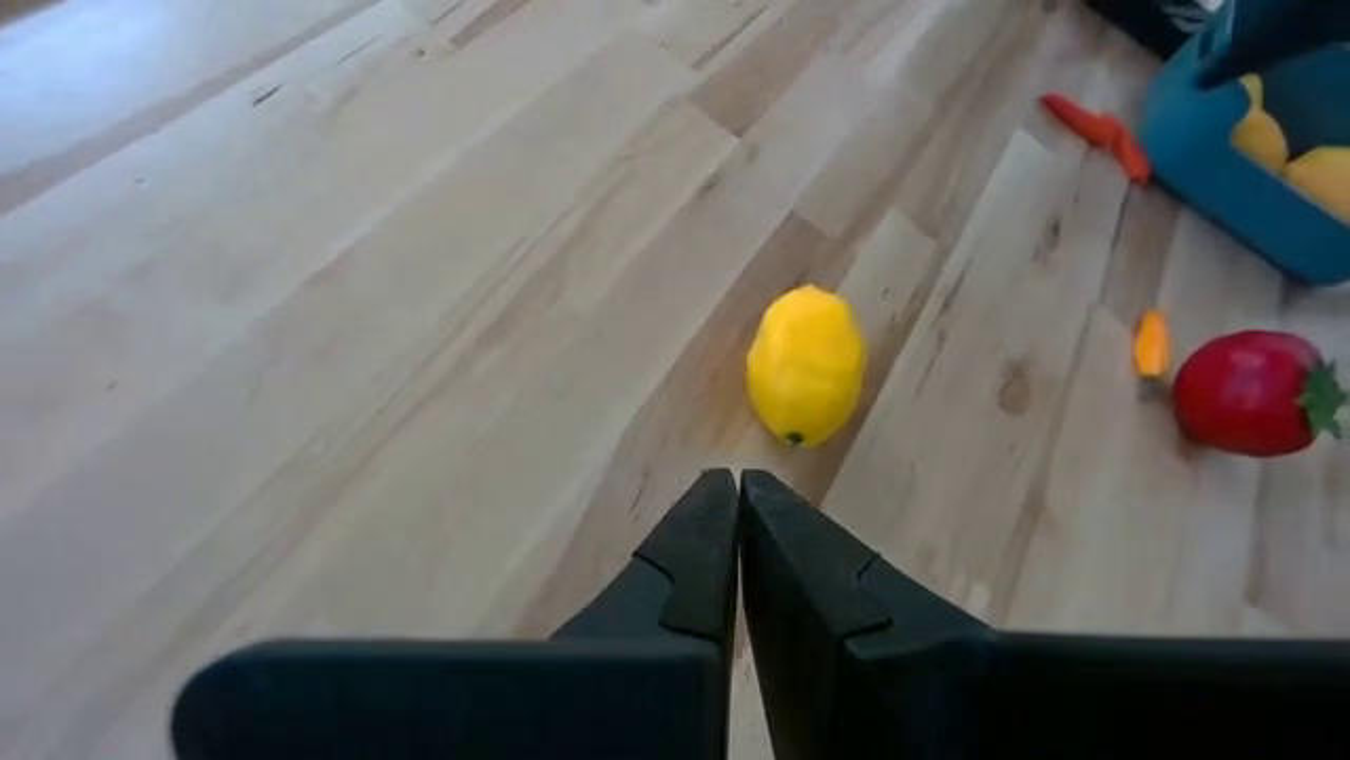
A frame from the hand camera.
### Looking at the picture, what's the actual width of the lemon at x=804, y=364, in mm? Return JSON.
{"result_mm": 47}

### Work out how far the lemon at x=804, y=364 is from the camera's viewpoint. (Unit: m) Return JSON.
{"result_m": 0.267}

